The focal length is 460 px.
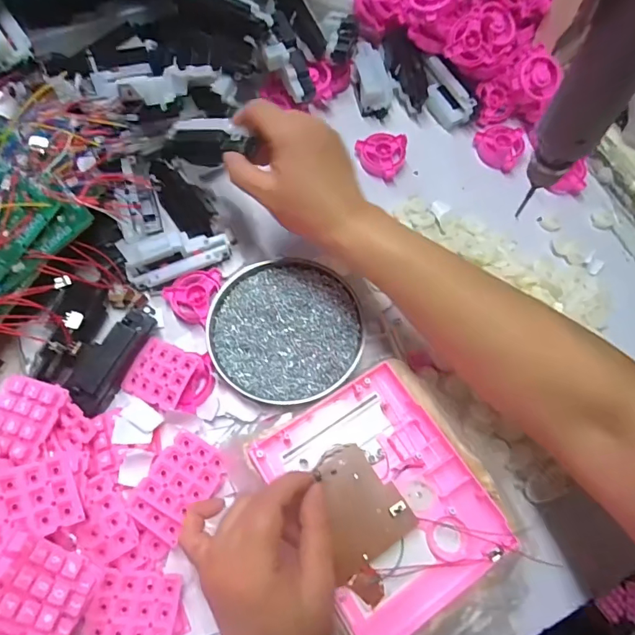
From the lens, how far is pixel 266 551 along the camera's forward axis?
0.256 metres

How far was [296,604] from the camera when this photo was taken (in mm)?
259

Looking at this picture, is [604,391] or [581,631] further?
[581,631]

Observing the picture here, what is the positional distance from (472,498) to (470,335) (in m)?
0.125

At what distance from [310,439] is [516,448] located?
0.171 meters

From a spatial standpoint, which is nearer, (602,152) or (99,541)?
(99,541)

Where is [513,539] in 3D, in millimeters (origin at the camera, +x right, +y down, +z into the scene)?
(140, 158, 325)

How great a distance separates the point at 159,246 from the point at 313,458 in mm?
231

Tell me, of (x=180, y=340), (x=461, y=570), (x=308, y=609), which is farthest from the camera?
(x=180, y=340)

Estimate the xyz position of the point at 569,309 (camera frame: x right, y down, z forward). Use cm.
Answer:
(24.0, -0.8, 43.6)

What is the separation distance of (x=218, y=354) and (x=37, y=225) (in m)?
0.181

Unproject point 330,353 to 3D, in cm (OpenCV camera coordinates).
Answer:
(1.2, 3.1, 39.8)

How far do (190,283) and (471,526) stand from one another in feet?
1.018

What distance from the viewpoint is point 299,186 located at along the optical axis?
13.04 inches

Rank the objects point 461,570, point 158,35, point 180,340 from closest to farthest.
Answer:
point 461,570
point 180,340
point 158,35

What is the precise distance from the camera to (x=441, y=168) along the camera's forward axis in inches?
19.92

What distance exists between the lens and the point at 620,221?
48.7 centimetres

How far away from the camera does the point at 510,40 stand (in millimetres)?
510

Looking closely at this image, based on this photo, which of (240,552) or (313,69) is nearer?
(240,552)

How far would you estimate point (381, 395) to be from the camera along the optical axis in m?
0.372

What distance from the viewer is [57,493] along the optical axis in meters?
0.323

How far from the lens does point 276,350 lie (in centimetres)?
40.1

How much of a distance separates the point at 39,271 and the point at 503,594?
1.434 feet
